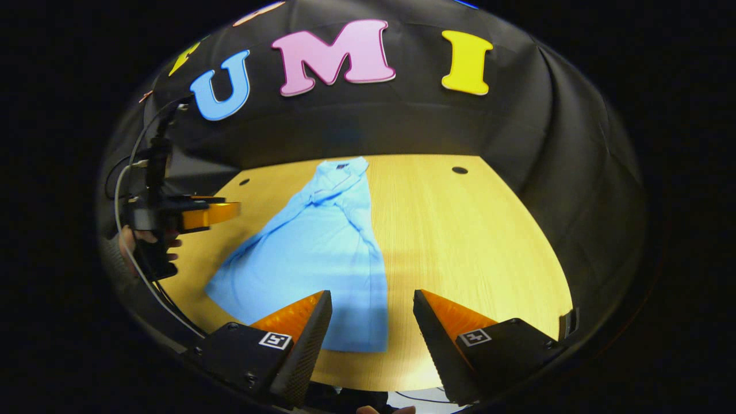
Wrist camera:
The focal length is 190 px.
the depth at the shirt near [322, 253], in centimeters? No need to be exact.
Answer: Looks like 33 cm.
How far does the point at [403, 270] lie from the point of view of this shot, in centimeters? No need to be exact.
Answer: Roughly 29 cm.
depth check: the point at [387, 311] vs the point at [287, 286], which is farther
Answer: The point at [287, 286], by depth.
Based on this photo, what's the distance between the shirt near [322, 253] and the point at [387, 311], in centimeters? No need to be exact.
Answer: Close to 17 cm.
Which sits further from the lens, the point at [357, 144] or the point at [220, 256]?
Answer: The point at [357, 144] lies farther out.
Under 100 cm from the camera, the point at [335, 142]? Reply YES or NO.
Answer: YES
What is the true 3D distance from the point at [287, 286] to the point at [357, 144], in centimeters? No need to be exact.
Answer: Estimated: 57 cm.
What depth does the camera see the point at [463, 206] at, in centimeters? No need to be exact.
Answer: Estimated at 40 cm.
